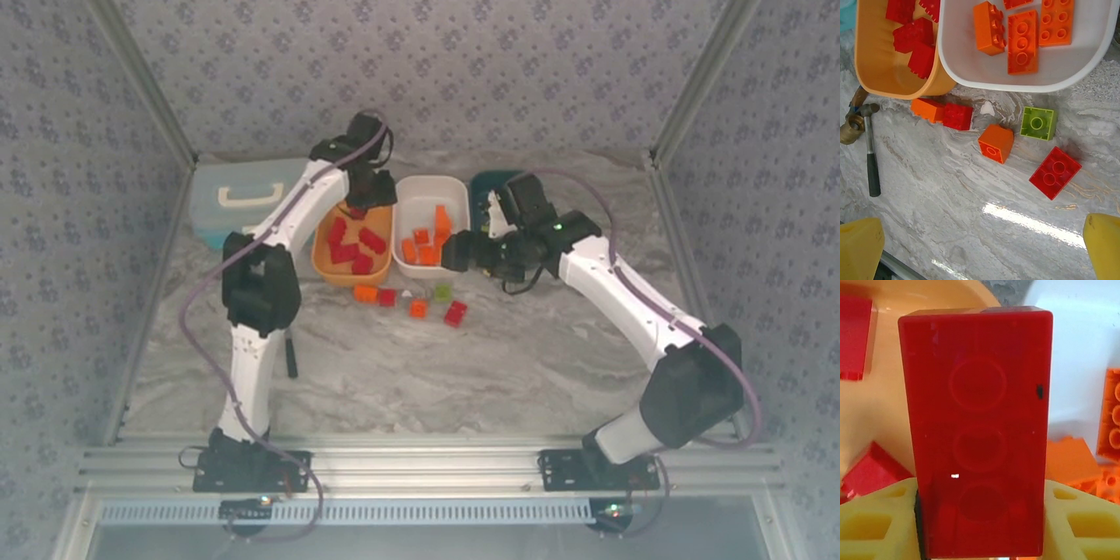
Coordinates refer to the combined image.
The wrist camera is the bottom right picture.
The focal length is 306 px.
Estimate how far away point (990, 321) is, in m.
0.06
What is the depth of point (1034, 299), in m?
0.14
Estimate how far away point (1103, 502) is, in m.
0.07
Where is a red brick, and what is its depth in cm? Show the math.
Location: (976, 422)
Opposite edges: (911, 434), (1046, 431)
Apparent size = √((1046 - 911)² + (434 - 431)²) = 135 px
Real size ≈ 3.1 cm
Depth = focal length · real size / apparent size = 306 · 3.1 / 135 = 7.0 cm
